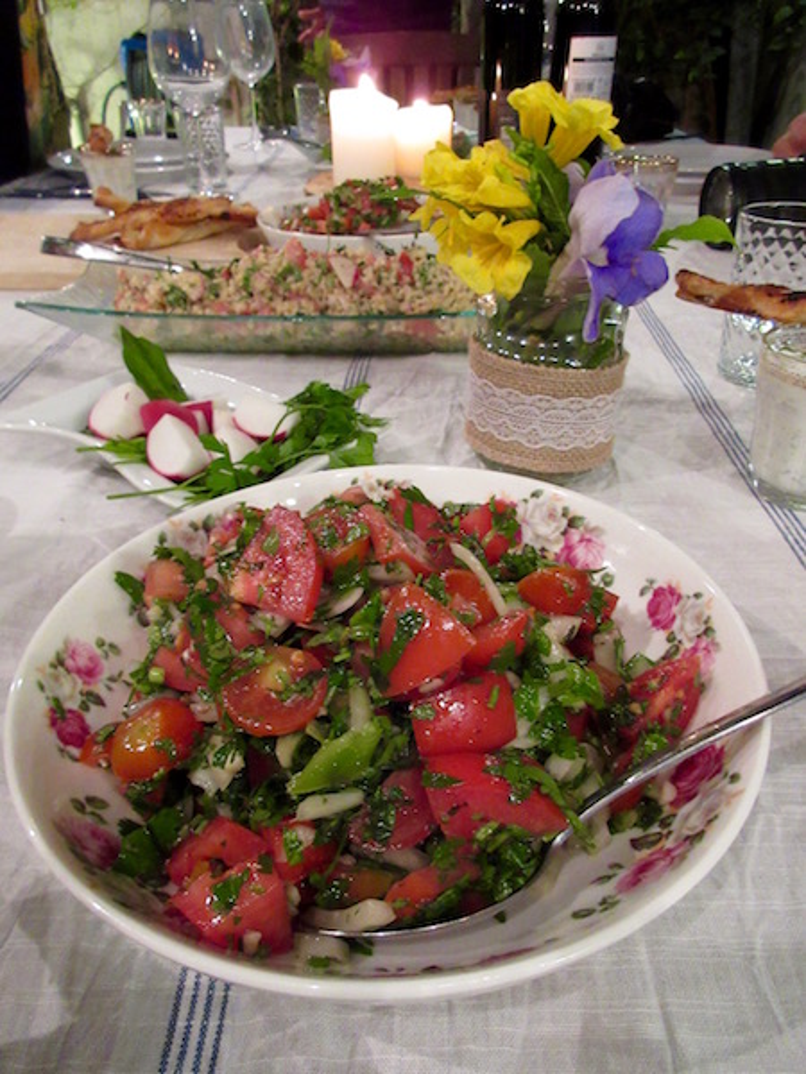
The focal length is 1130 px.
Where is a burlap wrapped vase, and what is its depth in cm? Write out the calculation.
Position in the image: (541, 412)
Opposite edges: (468, 401), (615, 423)
Span in pixels = sqrt((615 - 468)^2 + (423 - 401)^2) = 149 px
Real span ≈ 8.2 cm
Depth = focal length * real span / span in pixels = 1130 * 8.2 / 149 = 62.2 cm
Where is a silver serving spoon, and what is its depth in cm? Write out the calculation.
Position in the image: (106, 255)
Opposite edges: (40, 244), (187, 267)
Span in pixels = sqrt((187 - 40)^2 + (267 - 244)^2) = 149 px
Real span ≈ 11.0 cm
Depth = focal length * real span / span in pixels = 1130 * 11.0 / 149 = 83.4 cm
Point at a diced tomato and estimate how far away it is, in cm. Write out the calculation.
Position in the image: (484, 797)
Opposite edges: (425, 779), (566, 824)
Span in pixels = sqrt((566 - 425)^2 + (824 - 779)^2) = 148 px
Real span ≈ 5.3 cm
Depth = focal length * real span / span in pixels = 1130 * 5.3 / 148 = 40.5 cm
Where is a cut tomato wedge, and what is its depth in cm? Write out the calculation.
Position in the image: (280, 568)
Opposite edges: (280, 614), (282, 507)
Span in pixels = sqrt((282 - 280)^2 + (614 - 507)^2) = 107 px
Real span ≈ 4.3 cm
Depth = focal length * real span / span in pixels = 1130 * 4.3 / 107 = 45.4 cm
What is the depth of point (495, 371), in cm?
61.6
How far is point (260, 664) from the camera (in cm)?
42.8
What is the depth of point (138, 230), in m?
0.94
